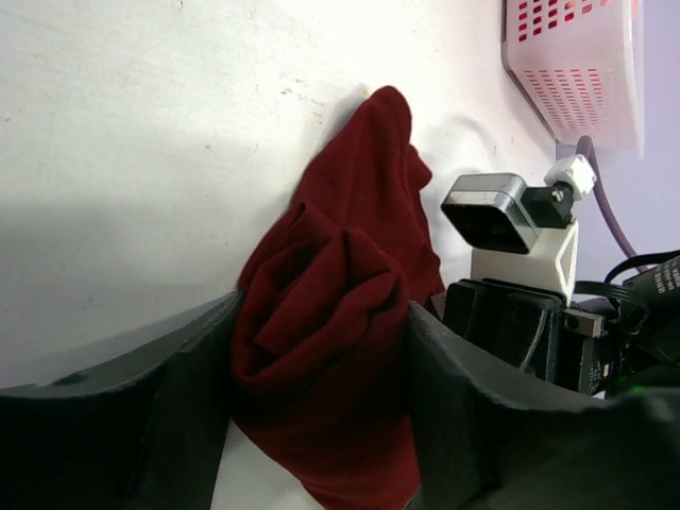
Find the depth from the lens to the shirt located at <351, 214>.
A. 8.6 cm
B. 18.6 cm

B. 18.6 cm

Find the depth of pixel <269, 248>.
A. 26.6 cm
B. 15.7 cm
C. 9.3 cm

B. 15.7 cm

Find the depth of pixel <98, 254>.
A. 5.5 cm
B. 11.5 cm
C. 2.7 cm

B. 11.5 cm

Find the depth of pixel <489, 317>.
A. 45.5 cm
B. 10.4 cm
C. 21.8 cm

C. 21.8 cm

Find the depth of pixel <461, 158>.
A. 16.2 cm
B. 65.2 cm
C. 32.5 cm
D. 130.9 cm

C. 32.5 cm

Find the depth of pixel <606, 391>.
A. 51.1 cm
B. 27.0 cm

B. 27.0 cm

